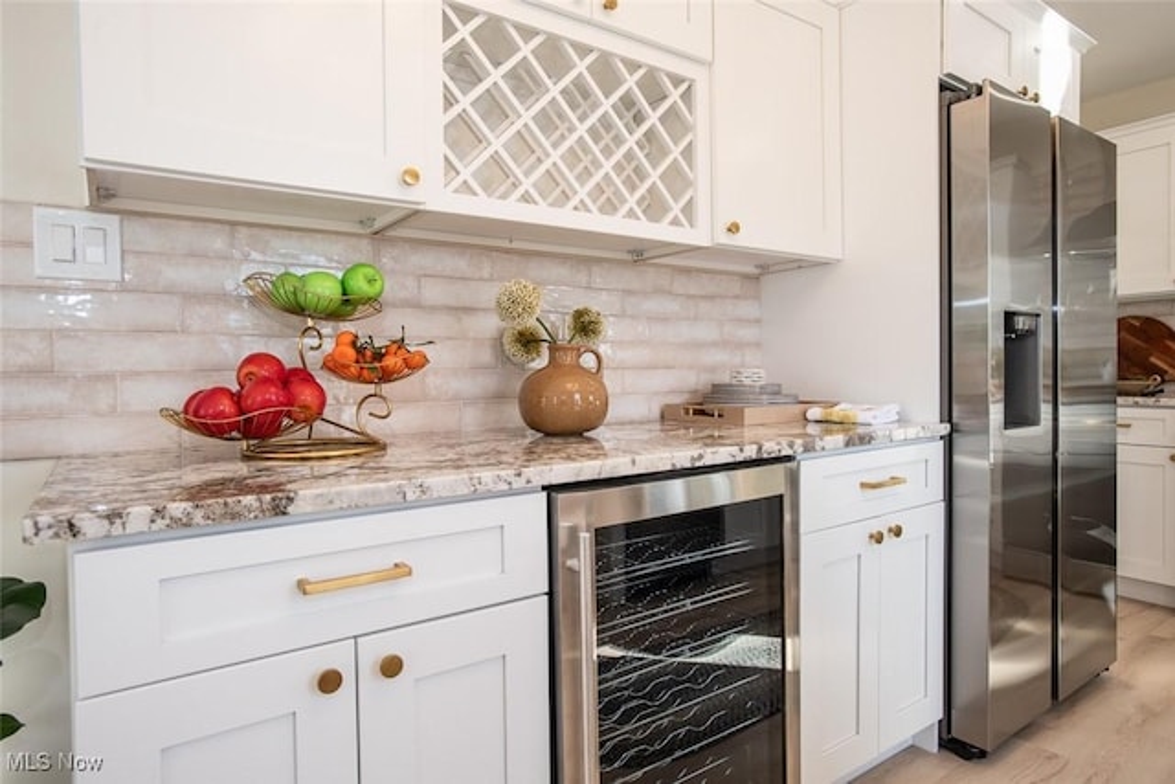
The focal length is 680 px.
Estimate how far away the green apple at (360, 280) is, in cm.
138.2
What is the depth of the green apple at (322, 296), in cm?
135.4
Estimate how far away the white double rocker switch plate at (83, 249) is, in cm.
129.4
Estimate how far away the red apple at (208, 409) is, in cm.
116.9
